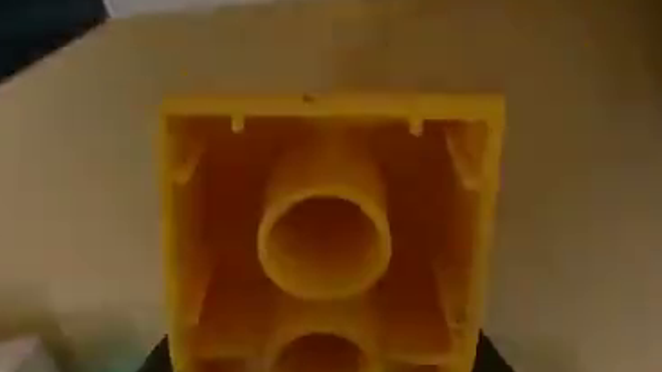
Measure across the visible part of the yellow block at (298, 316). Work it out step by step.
Physical span ≈ 3.1 cm
Edges: (168, 316), (480, 316)
Span in the image = 480 − 168 = 312 px
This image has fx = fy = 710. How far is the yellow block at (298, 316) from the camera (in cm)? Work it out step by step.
Depth = focal length × physical span / span in the image = 710 × 3.1 / 312 = 7.1 cm
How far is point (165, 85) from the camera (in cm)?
10.1
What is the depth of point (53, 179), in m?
0.109
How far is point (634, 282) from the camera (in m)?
0.101
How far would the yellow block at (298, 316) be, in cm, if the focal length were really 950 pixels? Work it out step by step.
Depth = focal length × physical span / span in the image = 950 × 3.1 / 312 = 9.4 cm
